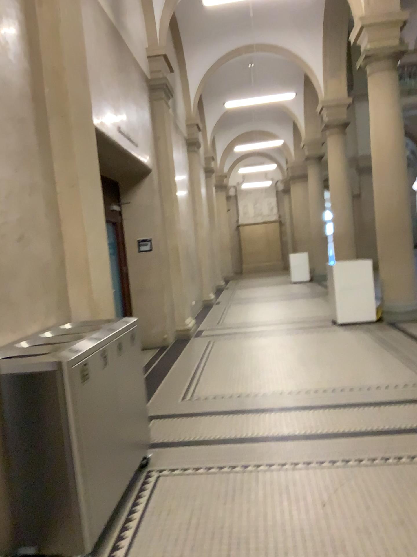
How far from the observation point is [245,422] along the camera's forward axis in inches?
150

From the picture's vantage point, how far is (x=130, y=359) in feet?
9.61

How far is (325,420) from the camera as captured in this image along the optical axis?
370cm

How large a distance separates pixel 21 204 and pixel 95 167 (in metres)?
0.96

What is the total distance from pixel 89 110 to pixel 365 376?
3508mm

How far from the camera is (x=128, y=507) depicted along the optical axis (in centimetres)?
259

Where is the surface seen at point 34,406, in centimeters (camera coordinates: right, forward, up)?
(-77, 207, -58)

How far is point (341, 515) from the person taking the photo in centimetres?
241

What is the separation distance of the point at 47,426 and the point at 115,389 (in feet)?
2.01

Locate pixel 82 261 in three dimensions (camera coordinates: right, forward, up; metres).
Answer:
(-0.95, 3.51, 0.12)

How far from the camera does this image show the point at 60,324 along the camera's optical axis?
328cm

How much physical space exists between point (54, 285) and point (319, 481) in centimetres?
215

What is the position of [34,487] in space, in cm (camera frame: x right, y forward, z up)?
(-78, 210, -94)

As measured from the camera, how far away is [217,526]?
241 centimetres

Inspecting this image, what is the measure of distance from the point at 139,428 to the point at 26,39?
271 centimetres

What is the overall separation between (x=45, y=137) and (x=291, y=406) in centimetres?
295

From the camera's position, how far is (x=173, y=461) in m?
3.19

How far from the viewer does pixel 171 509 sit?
8.54 ft
